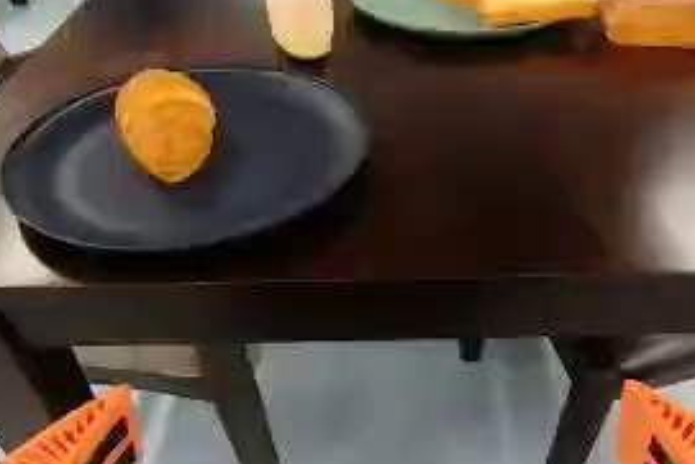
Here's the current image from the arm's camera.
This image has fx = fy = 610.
Down or up in the picture: which way must the dark plate seen at (x=283, y=160) go to end up at the loaf? -> Up
What camera-frame translation would place the green plate seen at (x=414, y=8) exactly where the dark plate seen at (x=283, y=160) is (left/right, up/down, forward/back)? [cm] -> 10.5 cm left / 20.5 cm down / 22.2 cm back
If the robot picked up the croissant, would it need to carry it left or right to reach the loaf? -> Right
In the photo, compared with the croissant, is the loaf down or up? -> Up
To reach where the green plate seen at (x=414, y=8) sits, must the croissant move closer to the camera or farther from the camera? -> Farther
Assess: is the croissant narrow enough for a finger spread of 4 cm? -> No
